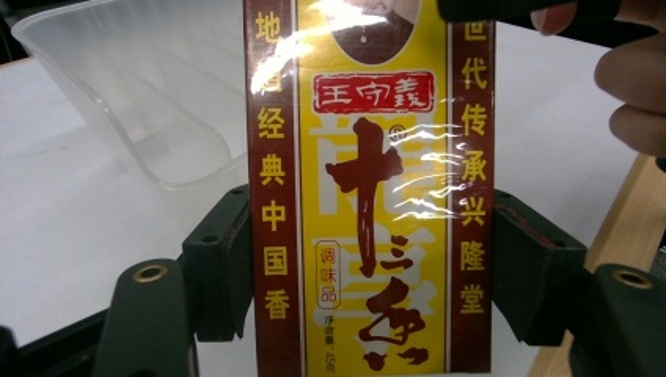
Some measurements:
I want to know how far the spot at pixel (487, 159) is from the camera. (in cm)
=> approximately 7.5 cm
Give me the direct distance from the spot at pixel (487, 159) to the spot at pixel (124, 256). (in cm)
=> approximately 19.6 cm
Taking 3.5 cm as the threshold, is the spot at pixel (439, 340) beyond it from the camera? (yes/no)
=> yes
Identify the one closer to the camera: the spot at pixel (504, 259) or the spot at pixel (124, 256).
=> the spot at pixel (504, 259)
Which one is more in the foreground, the spot at pixel (594, 193) or the spot at pixel (484, 285)?
=> the spot at pixel (484, 285)
Depth estimate for the spot at pixel (109, 300), please. (in cm)
=> approximately 17.3 cm
what is distance between the spot at pixel (109, 300) and the spot at pixel (484, 285)
(in cm)
=> approximately 18.1 cm
